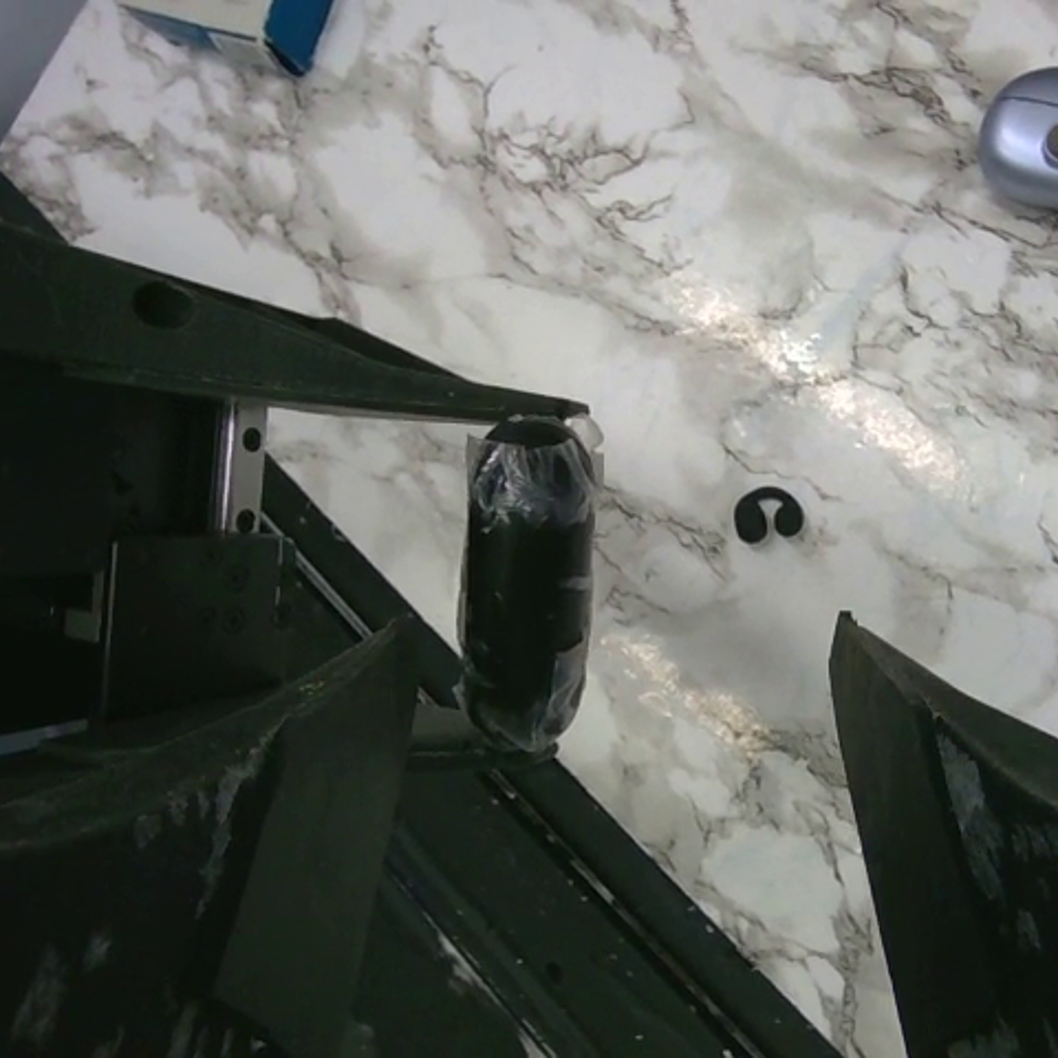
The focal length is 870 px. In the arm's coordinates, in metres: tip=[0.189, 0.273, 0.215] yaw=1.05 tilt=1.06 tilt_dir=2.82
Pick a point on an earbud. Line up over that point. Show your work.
Earbud: pixel (750, 523)
Where the gripper would land: (820, 656)
Error right in the picture ≈ -0.024 m
Error up in the picture ≈ 0.052 m
Picture right, in the arm's axes = (cos(yaw), sin(yaw)) = (cos(1.05), sin(1.05)) = (0.498, 0.867)
Picture up, in the arm's axes = (-sin(yaw), cos(yaw)) = (-0.867, 0.498)
Move = error right × picture right + error up × picture up = -0.024 × (0.498, 0.867) + 0.052 × (-0.867, 0.498) = (-0.057, 0.005) m
New position = tip + move = (0.189, 0.273) + (-0.057, 0.005) = (0.132, 0.278) m
Distance to move = √((-0.057)² + 0.005²) = 0.057 m
Lined up to begin with (within 0.02 m)? 0.057 ≥ 0.02, so no
